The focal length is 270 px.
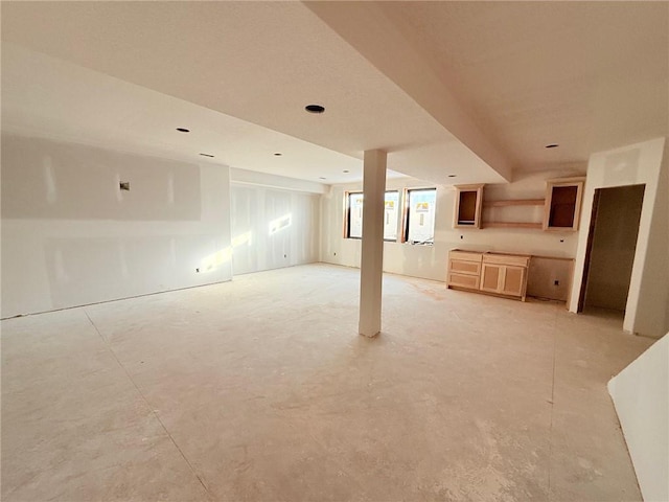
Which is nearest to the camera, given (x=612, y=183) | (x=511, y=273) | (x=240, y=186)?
(x=612, y=183)

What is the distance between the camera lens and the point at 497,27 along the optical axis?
4.44 ft

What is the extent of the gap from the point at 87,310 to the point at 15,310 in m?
0.71

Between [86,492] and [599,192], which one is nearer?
[86,492]

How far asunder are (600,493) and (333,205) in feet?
23.7

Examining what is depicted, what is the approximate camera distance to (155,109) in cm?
261

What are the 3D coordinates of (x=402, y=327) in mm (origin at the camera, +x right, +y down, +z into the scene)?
(865, 971, 3352)

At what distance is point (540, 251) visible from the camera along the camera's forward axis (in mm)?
4832

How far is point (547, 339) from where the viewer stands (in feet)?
10.1

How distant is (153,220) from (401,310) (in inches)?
175

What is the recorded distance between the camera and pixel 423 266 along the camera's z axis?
629 cm

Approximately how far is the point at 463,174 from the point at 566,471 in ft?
11.9

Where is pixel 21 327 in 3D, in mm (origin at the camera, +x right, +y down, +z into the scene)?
(-3728, 915, 3158)

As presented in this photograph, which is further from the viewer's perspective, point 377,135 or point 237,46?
point 377,135

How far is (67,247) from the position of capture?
3.80 metres

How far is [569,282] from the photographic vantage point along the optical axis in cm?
448

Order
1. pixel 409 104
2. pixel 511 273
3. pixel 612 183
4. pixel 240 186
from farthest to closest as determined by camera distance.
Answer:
pixel 240 186
pixel 511 273
pixel 612 183
pixel 409 104

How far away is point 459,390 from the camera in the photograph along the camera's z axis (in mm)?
2135

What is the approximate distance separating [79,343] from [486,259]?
5892 millimetres

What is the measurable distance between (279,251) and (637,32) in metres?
6.85

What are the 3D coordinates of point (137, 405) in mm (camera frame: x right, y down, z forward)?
(-1424, 1114, 1917)

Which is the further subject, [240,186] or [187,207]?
[240,186]

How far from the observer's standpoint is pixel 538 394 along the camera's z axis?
6.85ft
